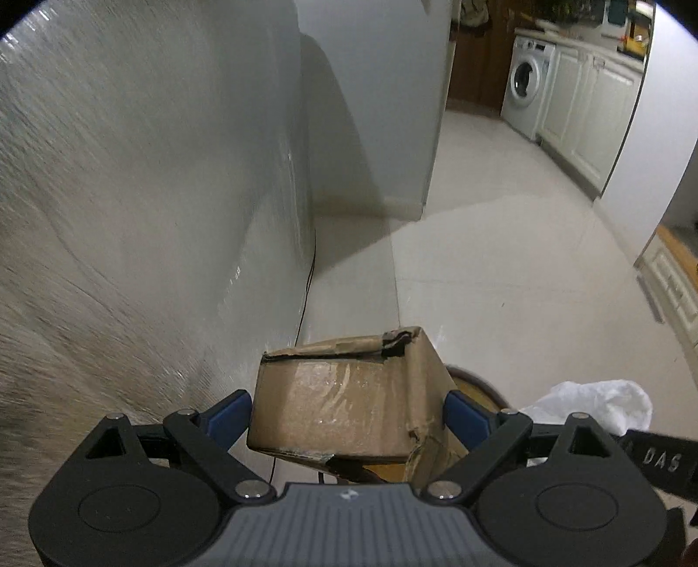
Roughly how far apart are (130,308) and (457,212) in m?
1.180

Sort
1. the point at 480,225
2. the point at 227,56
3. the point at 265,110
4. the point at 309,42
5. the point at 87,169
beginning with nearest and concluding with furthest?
the point at 87,169, the point at 227,56, the point at 265,110, the point at 309,42, the point at 480,225

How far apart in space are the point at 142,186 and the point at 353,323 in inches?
25.70

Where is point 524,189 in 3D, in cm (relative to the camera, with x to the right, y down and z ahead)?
(86.4, -63.0, 133.4)

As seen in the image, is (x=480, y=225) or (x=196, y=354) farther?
(x=480, y=225)

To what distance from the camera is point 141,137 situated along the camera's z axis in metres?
0.149

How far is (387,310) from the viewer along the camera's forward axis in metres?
0.826

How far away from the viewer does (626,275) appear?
3.251 feet

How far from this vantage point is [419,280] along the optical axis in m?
0.898

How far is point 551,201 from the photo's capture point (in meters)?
1.293

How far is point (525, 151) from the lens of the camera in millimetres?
1714

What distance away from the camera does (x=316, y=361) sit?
12.8cm

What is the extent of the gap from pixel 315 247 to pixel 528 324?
64.6cm

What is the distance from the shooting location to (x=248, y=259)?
1.325 ft

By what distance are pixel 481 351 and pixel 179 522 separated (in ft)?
2.614

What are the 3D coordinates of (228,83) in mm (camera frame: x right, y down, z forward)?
(-121, -239, 250)

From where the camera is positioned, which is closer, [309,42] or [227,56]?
[227,56]

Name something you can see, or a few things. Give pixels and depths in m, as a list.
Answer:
- brown cardboard box [349,405]: 0.115 m
